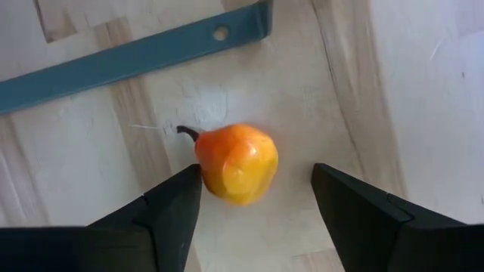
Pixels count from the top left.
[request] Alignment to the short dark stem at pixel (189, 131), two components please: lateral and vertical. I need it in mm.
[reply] left by 34, up by 18
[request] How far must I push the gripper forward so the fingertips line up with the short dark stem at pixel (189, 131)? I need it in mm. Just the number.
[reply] 11
